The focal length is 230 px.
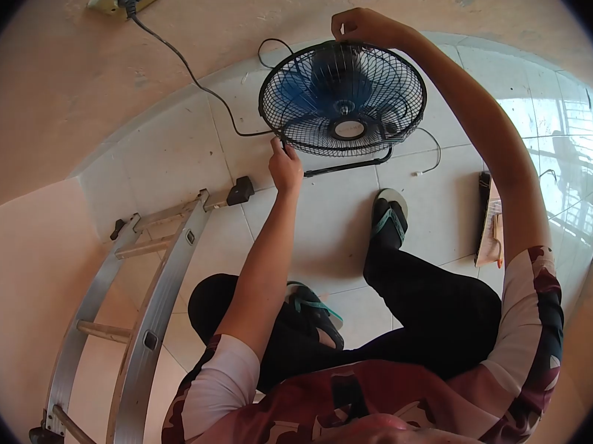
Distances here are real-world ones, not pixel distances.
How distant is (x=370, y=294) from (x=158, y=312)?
2.180 feet

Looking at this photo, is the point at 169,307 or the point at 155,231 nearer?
the point at 169,307

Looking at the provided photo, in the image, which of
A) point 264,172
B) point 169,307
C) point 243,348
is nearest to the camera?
point 243,348

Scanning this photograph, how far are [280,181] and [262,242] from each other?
0.601 ft

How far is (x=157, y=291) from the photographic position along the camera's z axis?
34.3 cm

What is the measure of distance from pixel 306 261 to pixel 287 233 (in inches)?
10.74

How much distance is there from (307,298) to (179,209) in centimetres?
49.0

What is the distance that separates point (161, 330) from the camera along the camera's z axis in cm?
32.0

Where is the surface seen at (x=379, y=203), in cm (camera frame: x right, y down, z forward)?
(22.6, -5.1, 59.3)

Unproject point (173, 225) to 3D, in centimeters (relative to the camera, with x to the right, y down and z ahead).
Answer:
(-38.9, 1.1, 65.2)

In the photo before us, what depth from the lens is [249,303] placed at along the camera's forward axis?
1.060 ft

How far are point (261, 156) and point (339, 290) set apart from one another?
495 mm

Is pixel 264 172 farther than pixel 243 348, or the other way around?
pixel 264 172

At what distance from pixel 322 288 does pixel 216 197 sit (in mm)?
450

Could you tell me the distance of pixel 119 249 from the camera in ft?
1.737

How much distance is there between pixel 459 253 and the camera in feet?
2.151

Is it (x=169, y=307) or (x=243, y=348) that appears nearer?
(x=243, y=348)

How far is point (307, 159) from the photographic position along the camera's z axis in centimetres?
56.5

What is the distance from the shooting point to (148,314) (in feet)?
0.998

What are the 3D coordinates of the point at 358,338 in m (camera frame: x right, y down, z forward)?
(0.260, 0.489, 0.843)

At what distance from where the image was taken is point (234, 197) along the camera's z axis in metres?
0.570

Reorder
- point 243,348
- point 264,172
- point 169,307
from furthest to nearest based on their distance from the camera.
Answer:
point 264,172 > point 169,307 > point 243,348

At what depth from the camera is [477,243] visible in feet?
2.095
